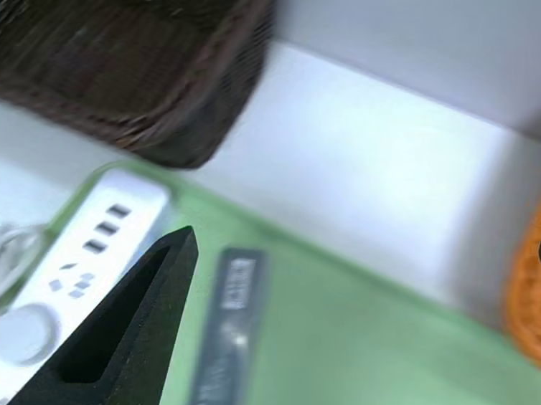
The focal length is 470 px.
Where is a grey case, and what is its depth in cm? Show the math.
Pixel: (226, 337)
Endpoints: (203, 338), (250, 348)
Size in pixels = √((250 − 203)² + (348 − 338)²) = 48 px
Physical size ≈ 3.1 cm
Distance from the camera = focal length × physical size / size in pixels = 470 × 3.1 / 48 = 30.4 cm
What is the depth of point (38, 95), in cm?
28.0
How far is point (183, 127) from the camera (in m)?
0.28
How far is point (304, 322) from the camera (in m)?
0.32
